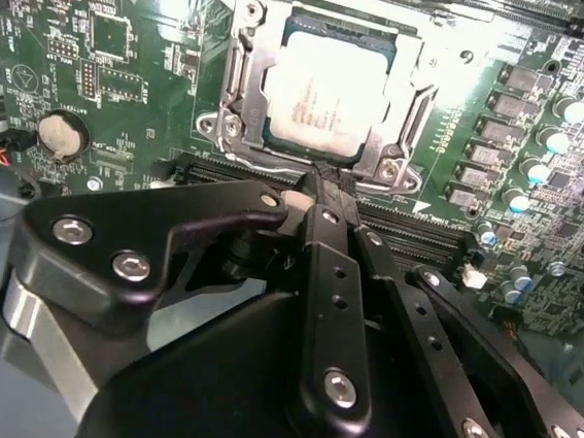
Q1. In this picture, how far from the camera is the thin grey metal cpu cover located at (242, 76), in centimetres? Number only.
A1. 16

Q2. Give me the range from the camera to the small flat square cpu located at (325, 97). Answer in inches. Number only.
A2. 6

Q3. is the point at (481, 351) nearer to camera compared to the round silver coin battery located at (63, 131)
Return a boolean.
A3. True

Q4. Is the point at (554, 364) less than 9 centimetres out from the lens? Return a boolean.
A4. False

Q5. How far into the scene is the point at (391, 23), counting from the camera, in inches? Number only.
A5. 6

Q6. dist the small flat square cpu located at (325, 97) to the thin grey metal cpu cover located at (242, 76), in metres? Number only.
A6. 0.03

